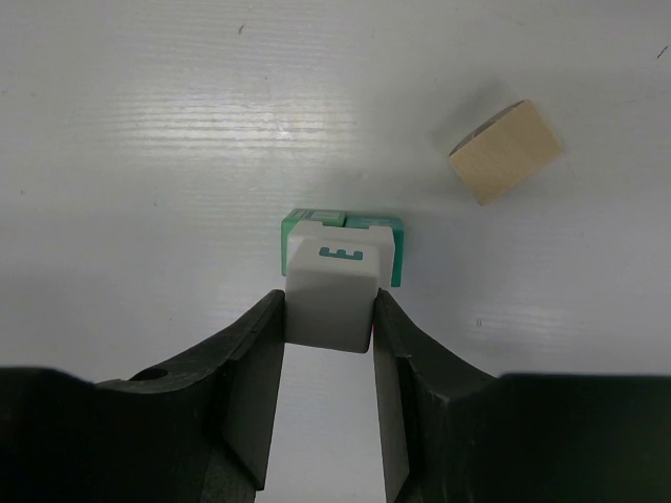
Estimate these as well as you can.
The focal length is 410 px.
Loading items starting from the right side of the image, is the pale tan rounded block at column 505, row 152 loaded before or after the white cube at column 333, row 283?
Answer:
Before.
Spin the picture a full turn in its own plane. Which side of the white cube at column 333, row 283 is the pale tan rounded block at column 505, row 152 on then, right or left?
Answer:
Right.
